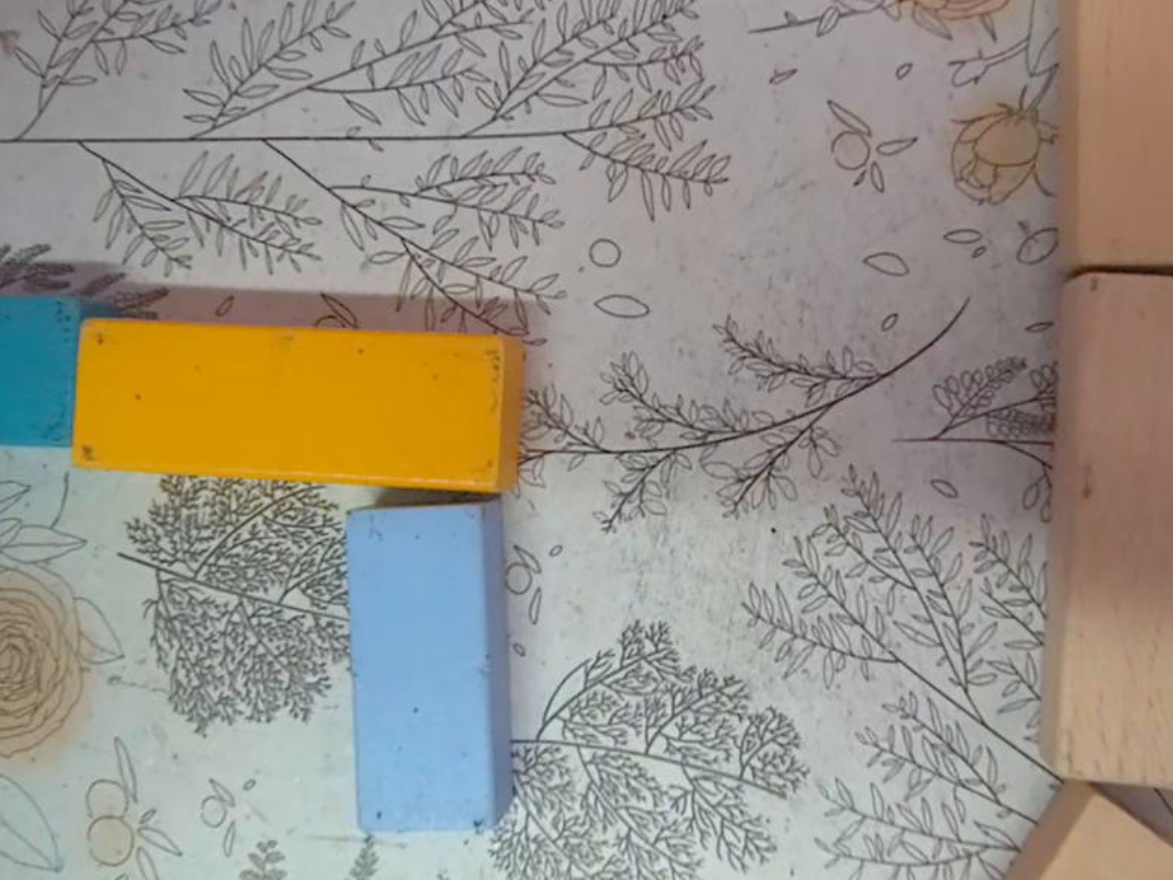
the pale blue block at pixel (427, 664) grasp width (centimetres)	3
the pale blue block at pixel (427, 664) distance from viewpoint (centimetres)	20
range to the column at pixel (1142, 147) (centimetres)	19
